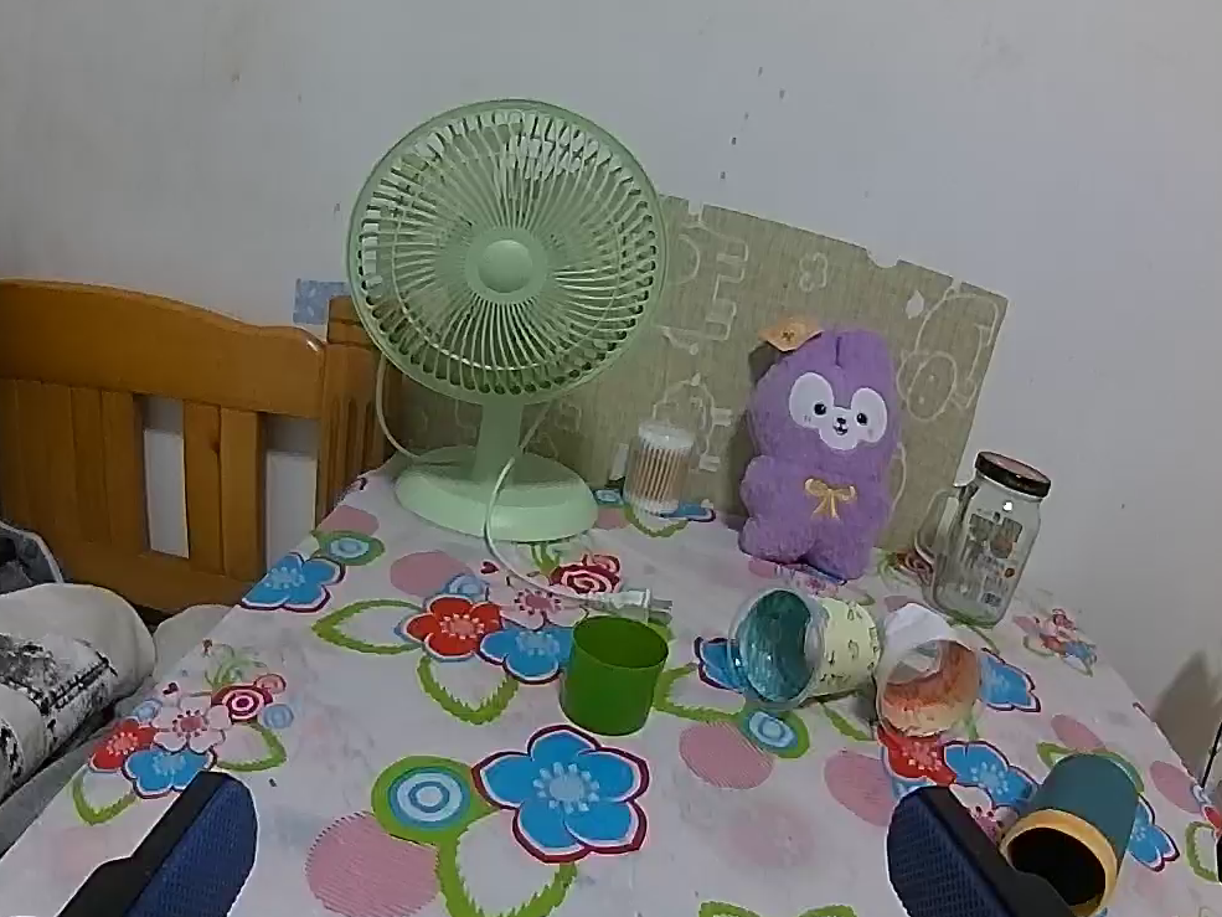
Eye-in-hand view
Input: A graduated filter darkens the photo progressively toward its top edge. Which of the green desk fan or the green cup at (617, 673) gets darkened more? Return JSON.
Output: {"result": "the green desk fan"}
Input: Someone sees this photo directly on a screen. Which half, left or right, should they look at to find the purple plush toy? Return JSON.
Output: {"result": "right"}
Input: If the image is turned a quarter turn clockwise, does the cream patterned cup at (809, 660) end up higher or lower than the green desk fan? Return JSON.
Output: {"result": "lower"}
Input: Would the NumPy slice img[:, :img.shape[1] // 2] include the purple plush toy? Return JSON.
Output: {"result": "no"}
Input: Which would use up less space in a suitcase: the purple plush toy or the green cup at (617, 673)? Return JSON.
Output: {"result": "the green cup"}
Input: If you trim the photo inward from its left edge, which gets cut off first, the cream patterned cup at (809, 660) or the green desk fan? Return JSON.
Output: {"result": "the green desk fan"}
